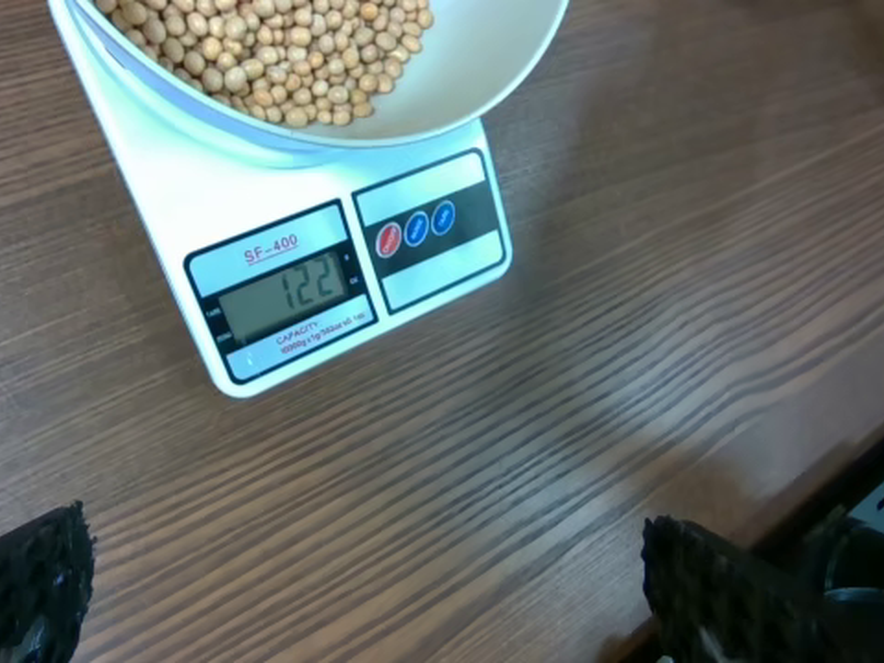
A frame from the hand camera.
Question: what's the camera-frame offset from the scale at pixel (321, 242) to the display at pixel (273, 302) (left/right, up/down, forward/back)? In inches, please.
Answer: left 0.7 inches; down 1.0 inches; back 0.2 inches

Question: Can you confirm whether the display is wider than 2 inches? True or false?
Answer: false

